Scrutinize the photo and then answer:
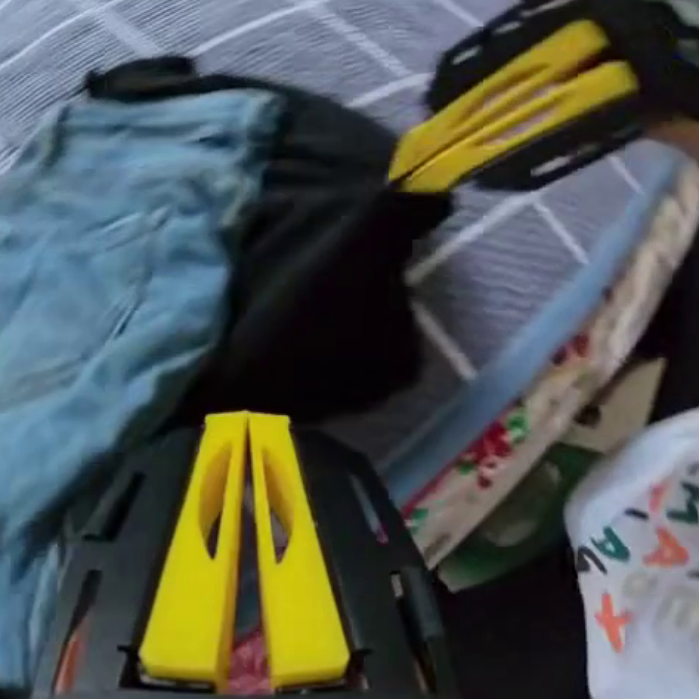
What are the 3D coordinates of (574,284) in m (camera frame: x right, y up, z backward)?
(0.218, 0.067, -0.380)

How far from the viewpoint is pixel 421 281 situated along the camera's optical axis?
34.3 centimetres

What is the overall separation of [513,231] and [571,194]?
0.361 ft

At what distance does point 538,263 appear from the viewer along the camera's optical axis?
376 millimetres

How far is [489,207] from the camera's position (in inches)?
14.92

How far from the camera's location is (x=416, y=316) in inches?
13.16

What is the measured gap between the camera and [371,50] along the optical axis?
405 millimetres

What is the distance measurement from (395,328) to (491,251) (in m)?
0.125

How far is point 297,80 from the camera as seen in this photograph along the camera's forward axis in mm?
372

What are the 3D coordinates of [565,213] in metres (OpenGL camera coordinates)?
(0.225, 0.143, -0.402)

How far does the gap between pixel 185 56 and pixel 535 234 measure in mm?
377

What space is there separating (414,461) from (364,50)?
419 millimetres

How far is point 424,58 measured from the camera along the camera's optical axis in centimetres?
41.9

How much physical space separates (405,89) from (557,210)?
0.633 ft

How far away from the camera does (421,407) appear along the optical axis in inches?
12.47

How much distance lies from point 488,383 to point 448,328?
54 mm

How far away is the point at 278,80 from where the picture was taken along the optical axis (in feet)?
1.205

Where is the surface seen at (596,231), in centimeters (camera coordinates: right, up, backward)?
(26.6, 13.0, -40.9)
